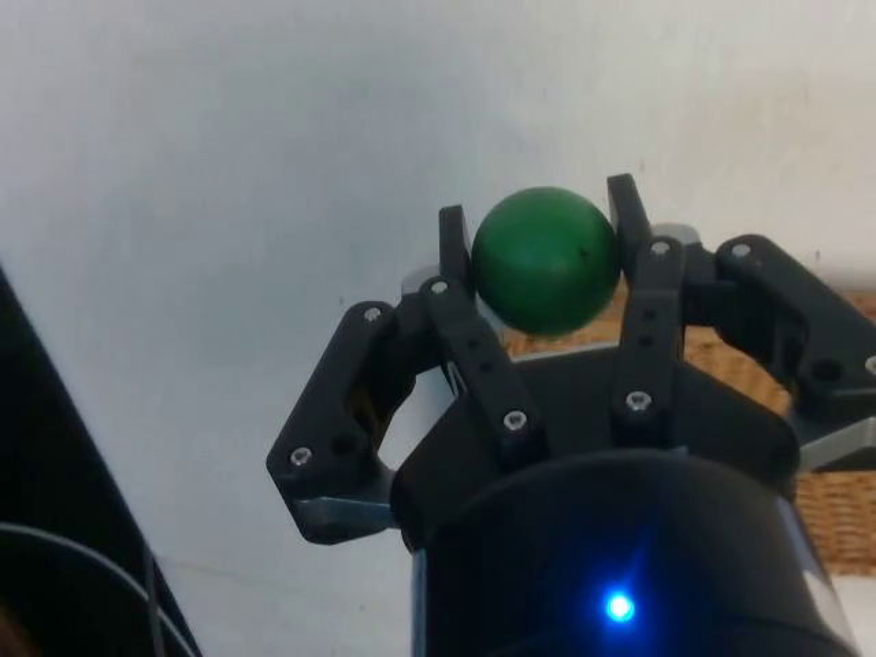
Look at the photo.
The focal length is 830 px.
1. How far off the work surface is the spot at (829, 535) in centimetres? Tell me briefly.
Measured up from the work surface, the spot at (829, 535) is at 3.9 cm.
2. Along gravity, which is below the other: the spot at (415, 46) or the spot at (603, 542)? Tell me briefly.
Of the spot at (415, 46) and the spot at (603, 542), the spot at (415, 46) is lower.
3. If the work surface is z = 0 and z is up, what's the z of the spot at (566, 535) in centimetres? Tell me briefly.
Relative to the work surface, the height of the spot at (566, 535) is 27.1 cm.
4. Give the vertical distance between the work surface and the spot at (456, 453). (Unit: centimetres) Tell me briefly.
Measured up from the work surface, the spot at (456, 453) is at 24.5 cm.
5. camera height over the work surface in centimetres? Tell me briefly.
The camera is 33.4 cm above the work surface.
